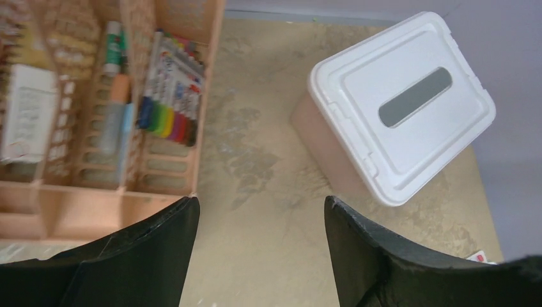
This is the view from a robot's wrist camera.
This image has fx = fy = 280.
Should you shift left or right to be lined up with the lid @ (403, 102)?
right
Along the approach vector, what's the offset from the TCP to the lid @ (403, 102) in cm?
23.2
